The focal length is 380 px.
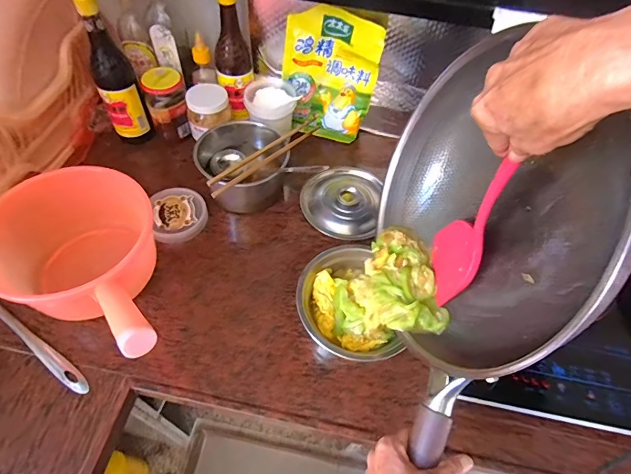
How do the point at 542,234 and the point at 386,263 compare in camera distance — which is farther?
the point at 386,263

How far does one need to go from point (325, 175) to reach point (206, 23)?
34.6cm

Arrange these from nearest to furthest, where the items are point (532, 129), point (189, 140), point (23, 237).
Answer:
point (532, 129) < point (23, 237) < point (189, 140)

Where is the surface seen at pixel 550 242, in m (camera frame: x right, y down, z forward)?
(0.234, 0.005, 0.381)

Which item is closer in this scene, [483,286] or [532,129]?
[532,129]

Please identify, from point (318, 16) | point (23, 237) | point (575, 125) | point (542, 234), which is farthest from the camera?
point (318, 16)

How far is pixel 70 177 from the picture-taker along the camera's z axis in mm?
601

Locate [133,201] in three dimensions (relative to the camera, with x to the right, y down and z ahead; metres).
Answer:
(-0.267, -0.052, 0.563)

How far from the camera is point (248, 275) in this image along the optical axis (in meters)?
0.592

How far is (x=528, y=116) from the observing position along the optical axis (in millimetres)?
218

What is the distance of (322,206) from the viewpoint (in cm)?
69.3

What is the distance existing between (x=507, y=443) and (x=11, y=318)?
67.6 centimetres

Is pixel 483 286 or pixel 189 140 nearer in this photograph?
pixel 483 286

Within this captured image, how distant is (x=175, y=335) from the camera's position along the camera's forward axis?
0.531 metres

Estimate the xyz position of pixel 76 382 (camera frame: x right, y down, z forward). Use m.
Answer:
(-0.305, 0.185, 0.489)

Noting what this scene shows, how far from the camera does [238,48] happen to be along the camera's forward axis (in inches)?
26.62

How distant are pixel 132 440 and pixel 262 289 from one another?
75.3 centimetres

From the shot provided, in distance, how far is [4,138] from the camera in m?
0.585

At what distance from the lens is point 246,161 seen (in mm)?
627

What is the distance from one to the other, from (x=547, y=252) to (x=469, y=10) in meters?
0.381

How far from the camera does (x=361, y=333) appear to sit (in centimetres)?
52.0

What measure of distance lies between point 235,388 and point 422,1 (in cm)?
61.2

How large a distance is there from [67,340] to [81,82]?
485 millimetres
